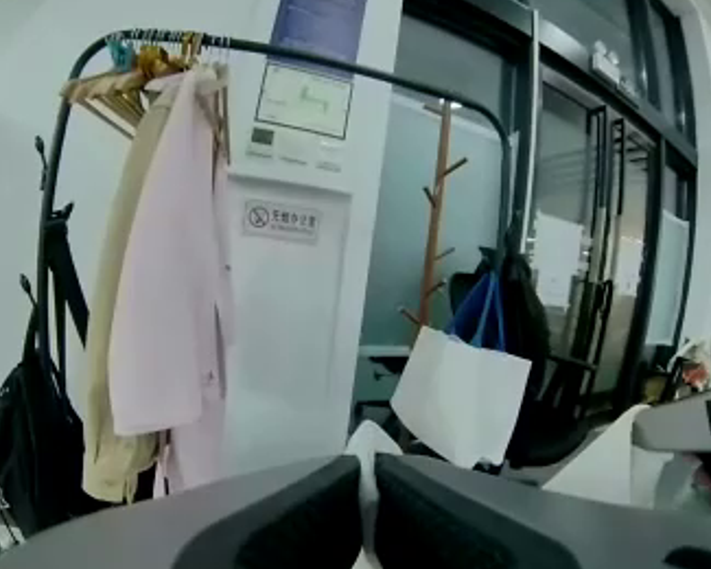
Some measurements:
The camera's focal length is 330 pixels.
### Check: the point at 132,88 nearer than 61 centimetres to camera? Return a boolean.
True

### Does the point at 607,36 sit beyond the 500 centimetres mark from the camera? Return a boolean.
False

### Estimate the true distance between the point at 607,36 and the point at 628,285. Report lengths in cm.
About 236 centimetres.

### I want to know how far the point at 132,88 is from the point at 484,430. Report lengths in cm.
About 92 centimetres.

### Say how much deeper the point at 545,125 sits than the point at 484,430. Report lengths in cm.
About 116 centimetres.

### Can you estimate how far the point at 545,125 is from the point at 405,143, in cm?
About 106 centimetres.

### which of the point at 405,143 and the point at 628,285 does the camera see from farther away
The point at 628,285.

### What distance is the point at 583,228 from the camera at, in cm?
About 199 centimetres.

